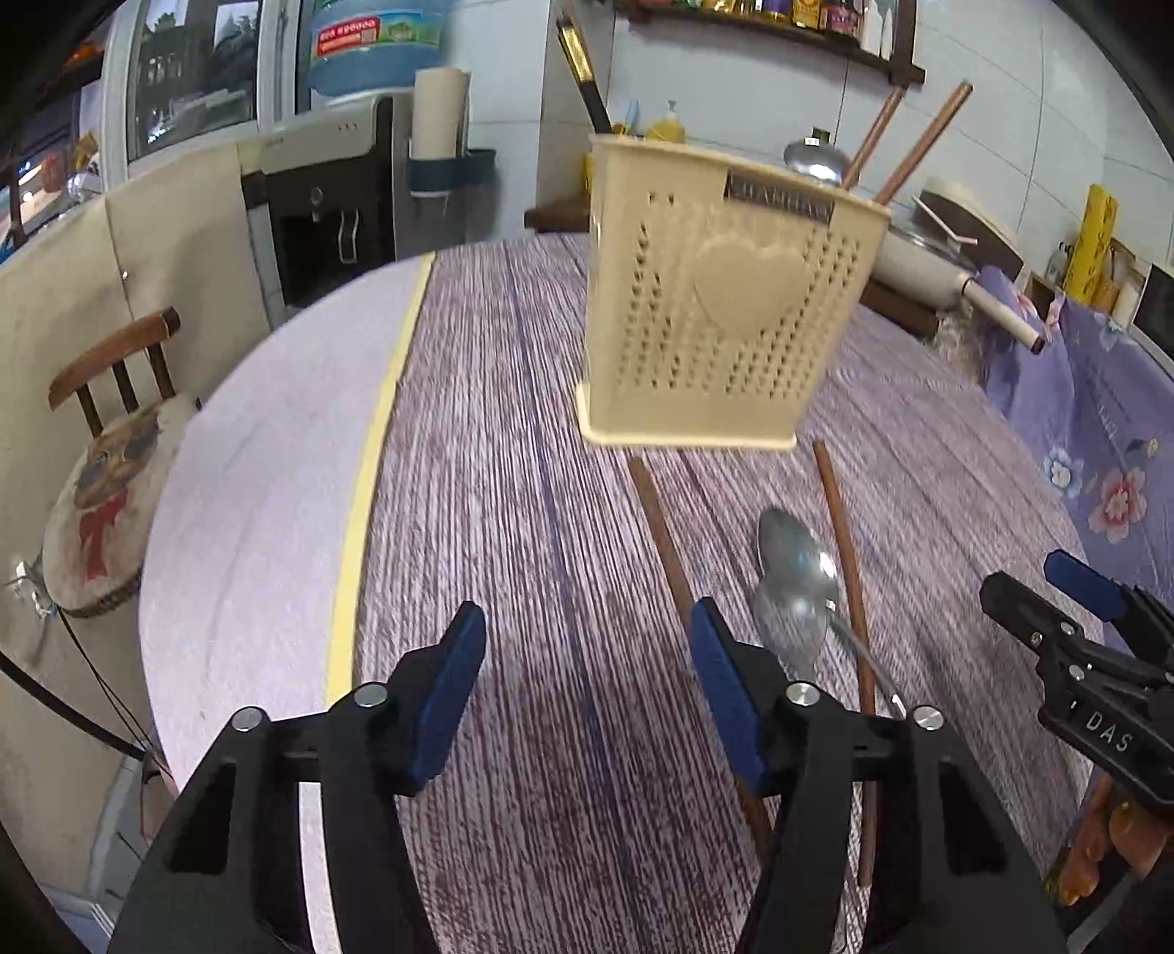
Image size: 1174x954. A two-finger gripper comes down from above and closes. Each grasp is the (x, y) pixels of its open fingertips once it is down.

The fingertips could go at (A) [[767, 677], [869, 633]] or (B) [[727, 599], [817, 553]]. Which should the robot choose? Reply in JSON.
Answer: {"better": "B", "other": "misses"}

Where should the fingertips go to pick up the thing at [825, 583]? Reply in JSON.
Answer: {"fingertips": [[719, 619], [830, 550]]}

